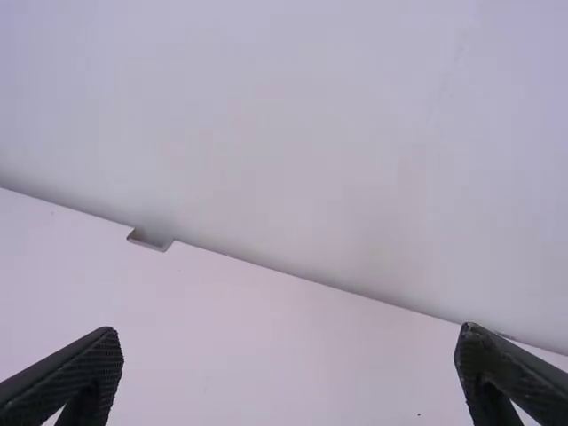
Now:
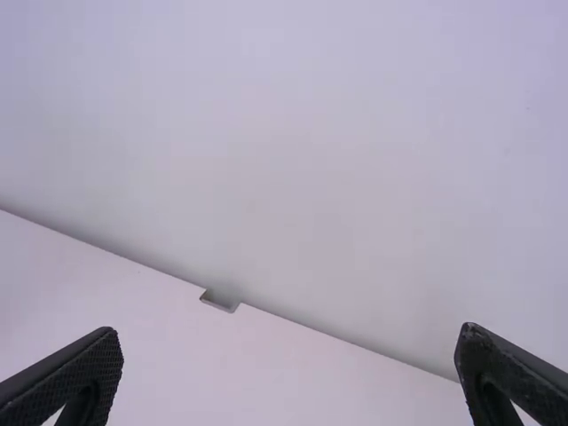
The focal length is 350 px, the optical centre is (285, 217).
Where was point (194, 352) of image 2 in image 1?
[122, 295]
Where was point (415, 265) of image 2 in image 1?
[357, 191]
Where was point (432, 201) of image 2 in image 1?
[376, 119]
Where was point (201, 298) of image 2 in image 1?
[129, 238]
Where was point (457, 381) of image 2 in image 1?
[395, 303]
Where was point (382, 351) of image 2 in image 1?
[324, 280]
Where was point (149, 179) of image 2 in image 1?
[49, 100]
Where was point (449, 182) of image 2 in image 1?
[394, 98]
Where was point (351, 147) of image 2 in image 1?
[288, 57]
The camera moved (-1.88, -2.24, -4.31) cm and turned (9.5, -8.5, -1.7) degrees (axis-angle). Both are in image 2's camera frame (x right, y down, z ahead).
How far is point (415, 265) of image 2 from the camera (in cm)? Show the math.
Same point in image 1: (357, 191)
Lens distortion: small
Without the rotation = (357, 191) rotated by (-9.5, 8.5, 1.7) degrees = (413, 252)
Parallax in y = 252 - 265 = -13 px
Pixels from centre = 252 - 217 = 35 px
Depth = (focal length * move down - pixels from centre * move ahead) / parallax = (350 * (-2.24) - 35 * (-4.31)) / (-13) = (-784 - (-150.85)) / (-13) = -633.15 / (-13) = 48.7 cm
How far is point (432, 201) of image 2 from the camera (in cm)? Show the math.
Same point in image 1: (376, 119)
Lens distortion: small
Without the rotation = (376, 119) rotated by (-9.5, 8.5, 1.7) degrees = (432, 180)
Parallax in y = 180 - 201 = -21 px
Pixels from centre = 180 - 217 = -37 px
Depth = (focal length * move down - pixels from centre * move ahead) / parallax = (350 * (-2.24) - (-37) * (-4.31)) / (-21) = (-784 - 159.47) / (-21) = -943.47 / (-21) = 44.9 cm
